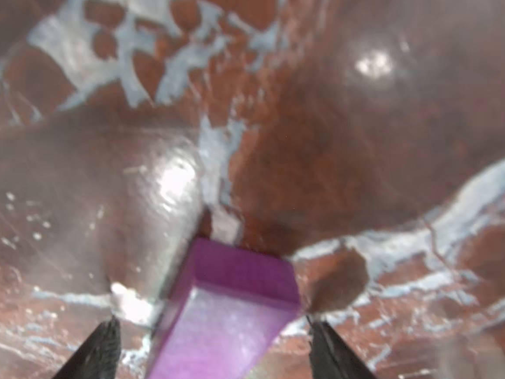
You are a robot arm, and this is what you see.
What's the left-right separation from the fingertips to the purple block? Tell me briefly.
From here, 0.4 centimeters to the right.

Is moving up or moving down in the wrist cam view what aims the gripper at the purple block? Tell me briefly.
Go up.

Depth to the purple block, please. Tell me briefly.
I'd say 7.2 centimeters.

